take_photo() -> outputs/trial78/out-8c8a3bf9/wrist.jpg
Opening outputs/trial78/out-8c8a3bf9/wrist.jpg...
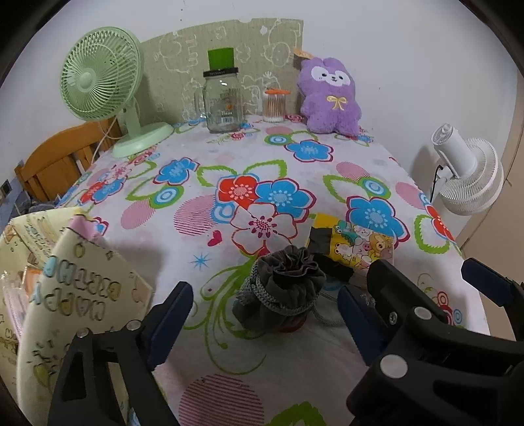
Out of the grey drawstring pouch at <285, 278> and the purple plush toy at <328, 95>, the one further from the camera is the purple plush toy.
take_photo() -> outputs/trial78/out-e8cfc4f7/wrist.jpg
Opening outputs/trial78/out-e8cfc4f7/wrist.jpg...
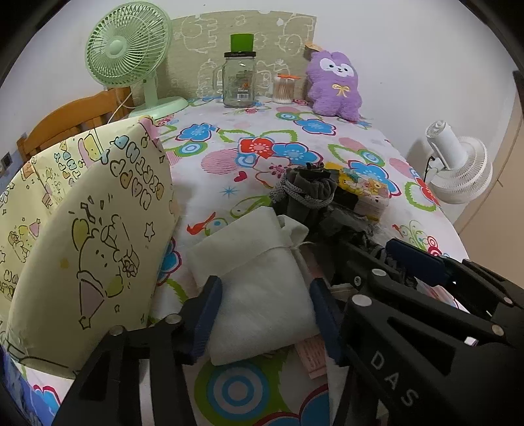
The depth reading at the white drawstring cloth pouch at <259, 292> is 4.2 inches.
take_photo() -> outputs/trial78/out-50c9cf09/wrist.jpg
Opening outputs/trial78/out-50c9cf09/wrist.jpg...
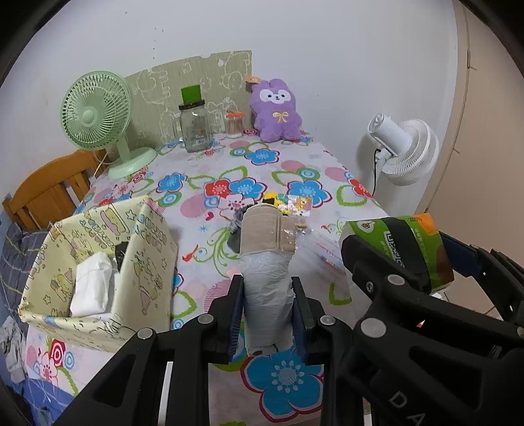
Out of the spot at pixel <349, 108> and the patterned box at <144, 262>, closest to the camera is the patterned box at <144, 262>.
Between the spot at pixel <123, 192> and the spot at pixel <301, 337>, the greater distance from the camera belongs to the spot at pixel <123, 192>.
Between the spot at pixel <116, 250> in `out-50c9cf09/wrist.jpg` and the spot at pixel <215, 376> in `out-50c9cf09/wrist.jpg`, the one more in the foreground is the spot at pixel <215, 376> in `out-50c9cf09/wrist.jpg`.
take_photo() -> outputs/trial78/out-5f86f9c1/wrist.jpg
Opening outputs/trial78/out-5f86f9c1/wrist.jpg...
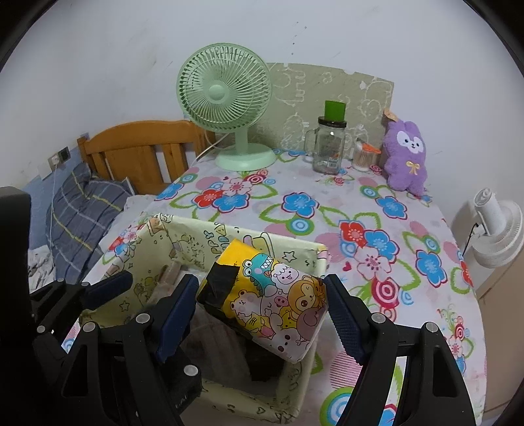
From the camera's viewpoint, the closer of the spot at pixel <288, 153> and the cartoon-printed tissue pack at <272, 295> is the cartoon-printed tissue pack at <272, 295>.
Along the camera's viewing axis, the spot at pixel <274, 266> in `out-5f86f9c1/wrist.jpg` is 4.6 inches out.
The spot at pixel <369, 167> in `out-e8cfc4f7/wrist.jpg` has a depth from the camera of 10.1 inches.
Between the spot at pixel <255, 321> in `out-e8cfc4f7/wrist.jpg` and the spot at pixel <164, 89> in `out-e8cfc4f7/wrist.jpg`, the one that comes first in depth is the spot at pixel <255, 321> in `out-e8cfc4f7/wrist.jpg`.
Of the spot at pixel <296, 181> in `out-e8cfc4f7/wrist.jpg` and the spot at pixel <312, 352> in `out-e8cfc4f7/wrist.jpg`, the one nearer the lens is the spot at pixel <312, 352> in `out-e8cfc4f7/wrist.jpg`.
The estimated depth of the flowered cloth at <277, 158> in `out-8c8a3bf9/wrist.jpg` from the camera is 11.6 inches.
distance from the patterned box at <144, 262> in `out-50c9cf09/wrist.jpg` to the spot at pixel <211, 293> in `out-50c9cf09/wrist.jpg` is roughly 3.5 inches
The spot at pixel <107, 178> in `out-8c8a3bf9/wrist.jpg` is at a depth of 11.7 inches.
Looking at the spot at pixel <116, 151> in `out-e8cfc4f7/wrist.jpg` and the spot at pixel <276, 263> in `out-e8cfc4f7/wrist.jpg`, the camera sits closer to the spot at pixel <116, 151> in `out-e8cfc4f7/wrist.jpg`.
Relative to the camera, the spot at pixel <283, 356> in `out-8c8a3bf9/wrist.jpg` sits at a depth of 4.6 inches.
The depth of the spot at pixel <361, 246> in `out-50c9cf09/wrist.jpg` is 3.6 inches.
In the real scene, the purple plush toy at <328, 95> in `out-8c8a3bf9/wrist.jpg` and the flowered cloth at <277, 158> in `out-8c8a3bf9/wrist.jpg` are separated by 7.9 inches, point to point.
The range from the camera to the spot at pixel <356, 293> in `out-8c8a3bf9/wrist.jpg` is 3.6 inches.
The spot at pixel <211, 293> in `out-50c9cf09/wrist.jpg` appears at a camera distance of 8.7 inches.
